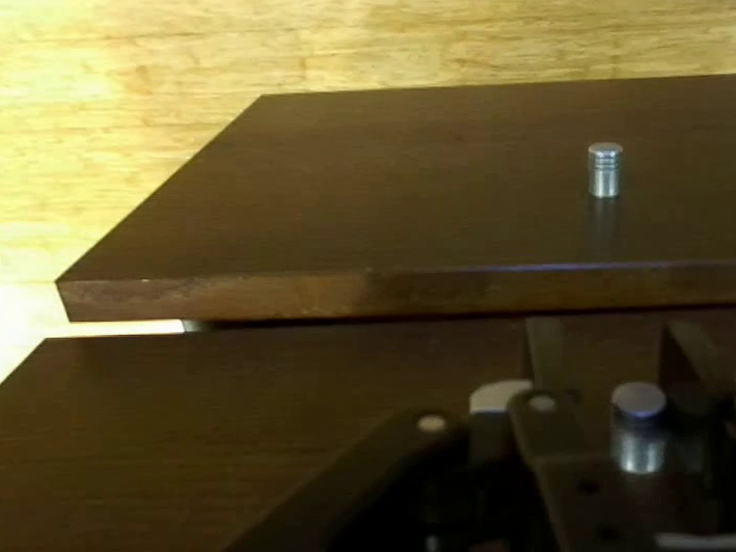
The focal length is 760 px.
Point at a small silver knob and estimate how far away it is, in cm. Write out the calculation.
Location: (604, 153)
Endpoints: (605, 142), (605, 197)
Size in pixels = 197 - 142 = 55 px
Real size ≈ 1.9 cm
Distance from the camera = focal length * real size / size in pixels = 760 * 1.9 / 55 = 26.3 cm
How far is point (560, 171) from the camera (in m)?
0.294
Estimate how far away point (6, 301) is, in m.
1.396
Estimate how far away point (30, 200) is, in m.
1.293
